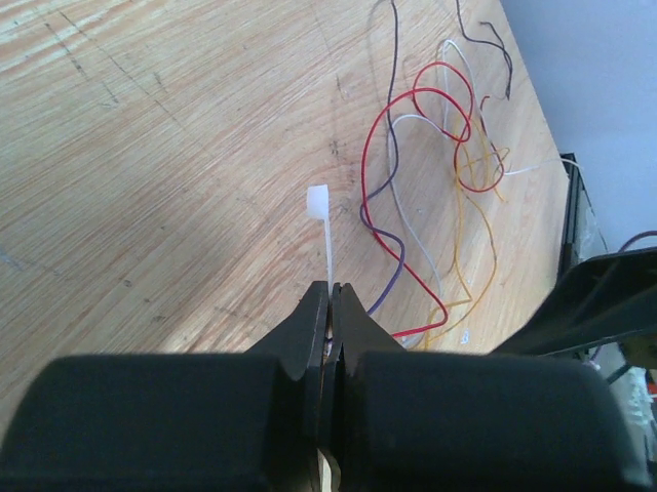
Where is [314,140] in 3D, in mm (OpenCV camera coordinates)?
(-8, -59, 222)

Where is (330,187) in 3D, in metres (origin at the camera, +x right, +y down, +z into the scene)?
(0.001, -0.034, 0.226)

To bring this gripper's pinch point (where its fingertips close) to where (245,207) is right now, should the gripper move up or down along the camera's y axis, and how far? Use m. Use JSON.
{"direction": "up", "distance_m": 0.036}

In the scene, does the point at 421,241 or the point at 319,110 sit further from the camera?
the point at 421,241

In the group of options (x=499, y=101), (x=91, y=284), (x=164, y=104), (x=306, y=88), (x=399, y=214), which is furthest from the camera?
(x=499, y=101)

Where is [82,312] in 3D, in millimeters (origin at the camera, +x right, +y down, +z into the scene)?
(-80, 21, 129)

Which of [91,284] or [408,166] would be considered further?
[408,166]

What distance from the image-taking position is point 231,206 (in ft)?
0.580

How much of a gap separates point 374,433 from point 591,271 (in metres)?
0.220

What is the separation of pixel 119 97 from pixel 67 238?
0.185ft

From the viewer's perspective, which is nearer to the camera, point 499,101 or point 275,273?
point 275,273

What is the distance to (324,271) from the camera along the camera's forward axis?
0.699 ft

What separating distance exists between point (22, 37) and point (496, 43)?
498mm

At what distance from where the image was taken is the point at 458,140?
1.165 ft

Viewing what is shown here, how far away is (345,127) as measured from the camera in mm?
244

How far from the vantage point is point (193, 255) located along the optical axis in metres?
0.160

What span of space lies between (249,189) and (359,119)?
4.17 inches

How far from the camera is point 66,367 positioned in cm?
3.4

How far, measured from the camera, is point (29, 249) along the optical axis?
0.122 meters

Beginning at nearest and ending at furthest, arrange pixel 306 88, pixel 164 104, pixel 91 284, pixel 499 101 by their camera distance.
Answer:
pixel 91 284
pixel 164 104
pixel 306 88
pixel 499 101

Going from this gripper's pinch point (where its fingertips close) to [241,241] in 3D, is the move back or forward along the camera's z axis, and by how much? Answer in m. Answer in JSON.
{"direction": "forward", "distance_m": 0.028}

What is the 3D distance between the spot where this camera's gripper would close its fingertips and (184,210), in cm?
6.2

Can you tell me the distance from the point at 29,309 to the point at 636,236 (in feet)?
3.047

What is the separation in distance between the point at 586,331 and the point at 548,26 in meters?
0.567

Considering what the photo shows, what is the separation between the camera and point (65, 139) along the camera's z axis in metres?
0.133

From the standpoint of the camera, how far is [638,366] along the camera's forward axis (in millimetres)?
205

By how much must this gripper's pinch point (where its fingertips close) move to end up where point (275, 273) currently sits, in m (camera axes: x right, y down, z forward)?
(-0.019, -0.006, 0.040)
